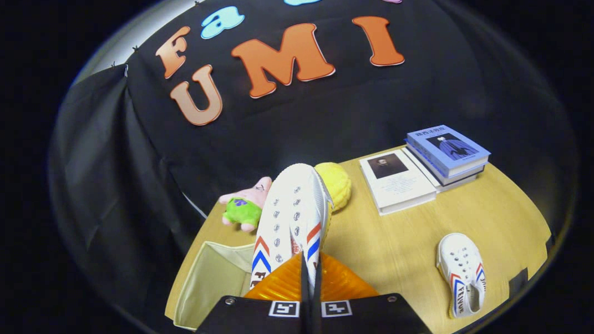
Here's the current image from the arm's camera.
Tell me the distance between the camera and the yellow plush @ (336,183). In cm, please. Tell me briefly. 44.2 centimetres or so.
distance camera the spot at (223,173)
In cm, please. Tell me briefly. Maybe 93.0 centimetres.
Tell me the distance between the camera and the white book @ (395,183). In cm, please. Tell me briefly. Estimated at 43.2 centimetres.
